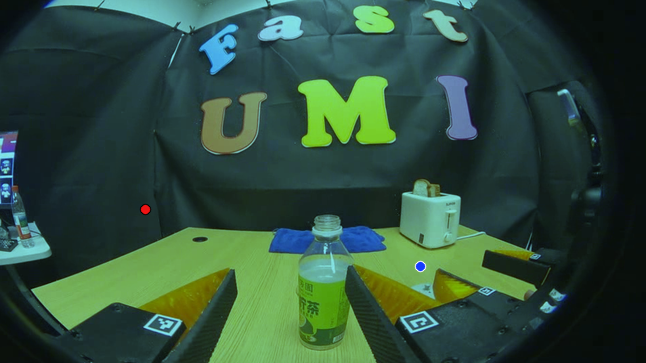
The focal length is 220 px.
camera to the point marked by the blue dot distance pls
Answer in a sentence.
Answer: The depth is 41.4 cm.
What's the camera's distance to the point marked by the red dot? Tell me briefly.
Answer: Estimated at 66.7 cm.
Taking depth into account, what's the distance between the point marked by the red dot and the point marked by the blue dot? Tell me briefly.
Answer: Somewhere around 100.2 cm.
